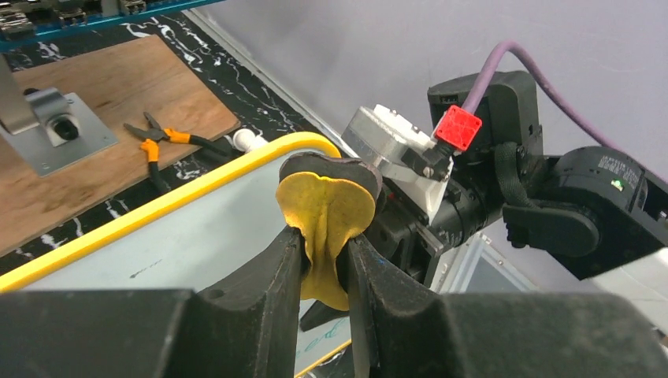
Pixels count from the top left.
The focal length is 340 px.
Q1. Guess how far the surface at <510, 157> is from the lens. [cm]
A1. Close to 23.0 cm.

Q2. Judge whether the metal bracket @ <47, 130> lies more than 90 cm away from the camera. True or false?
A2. False

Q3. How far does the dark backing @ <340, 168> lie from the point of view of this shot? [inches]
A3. Close to 4.6 in.

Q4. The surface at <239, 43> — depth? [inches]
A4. 27.1 in.

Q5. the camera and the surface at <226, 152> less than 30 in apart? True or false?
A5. True

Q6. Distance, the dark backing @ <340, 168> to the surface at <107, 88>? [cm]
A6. Around 52.1 cm.

